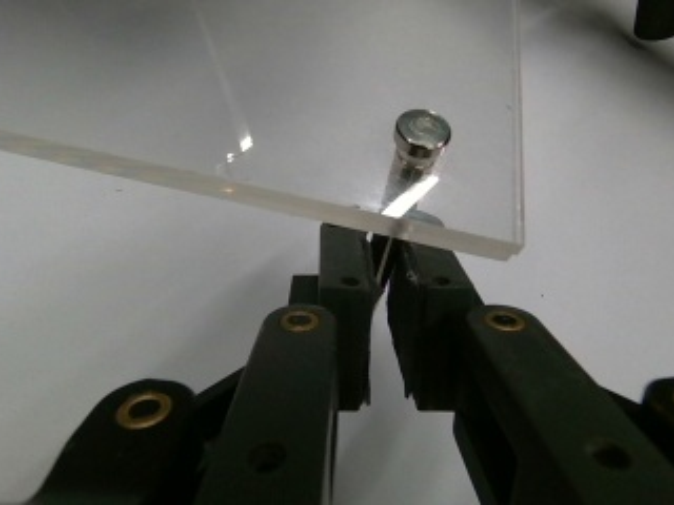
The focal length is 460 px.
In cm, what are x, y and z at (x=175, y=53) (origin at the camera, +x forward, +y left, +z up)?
(13.3, 4.7, 5.8)

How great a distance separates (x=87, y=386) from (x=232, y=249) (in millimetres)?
47

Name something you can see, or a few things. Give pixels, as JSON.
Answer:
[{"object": "silver standoff bolt", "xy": [422, 135]}]

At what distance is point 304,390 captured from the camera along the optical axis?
57 millimetres

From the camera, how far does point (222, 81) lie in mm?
131

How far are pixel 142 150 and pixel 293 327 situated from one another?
0.220 ft

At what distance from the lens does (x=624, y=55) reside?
0.245m

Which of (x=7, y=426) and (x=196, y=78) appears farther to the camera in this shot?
(x=196, y=78)

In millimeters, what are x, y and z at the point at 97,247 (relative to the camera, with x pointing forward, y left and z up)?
(115, 60, 1)

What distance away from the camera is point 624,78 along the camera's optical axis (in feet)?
0.764

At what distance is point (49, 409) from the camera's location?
9.6 cm

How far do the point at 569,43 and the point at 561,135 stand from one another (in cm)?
7.7

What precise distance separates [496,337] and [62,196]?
11.1cm

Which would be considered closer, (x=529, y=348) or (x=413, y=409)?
(x=529, y=348)

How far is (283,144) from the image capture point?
123mm

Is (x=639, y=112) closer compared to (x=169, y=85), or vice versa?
(x=169, y=85)

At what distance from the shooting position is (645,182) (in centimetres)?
19.4

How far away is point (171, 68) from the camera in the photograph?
0.128 meters
